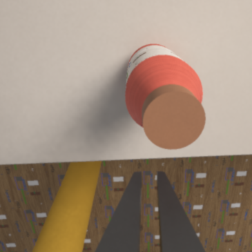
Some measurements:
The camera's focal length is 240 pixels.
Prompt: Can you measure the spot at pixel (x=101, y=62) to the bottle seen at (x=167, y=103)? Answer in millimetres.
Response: Approximately 134 mm.

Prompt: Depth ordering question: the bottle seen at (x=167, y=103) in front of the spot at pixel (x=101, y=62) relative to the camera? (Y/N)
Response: Y

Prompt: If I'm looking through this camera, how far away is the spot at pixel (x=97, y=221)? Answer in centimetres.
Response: I'd estimate 115.0 cm.

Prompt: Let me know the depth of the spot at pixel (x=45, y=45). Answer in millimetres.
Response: Roughly 220 mm.

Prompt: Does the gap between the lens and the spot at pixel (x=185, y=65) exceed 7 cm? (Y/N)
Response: Y

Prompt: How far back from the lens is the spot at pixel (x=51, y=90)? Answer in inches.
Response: Estimated at 9.3 in.

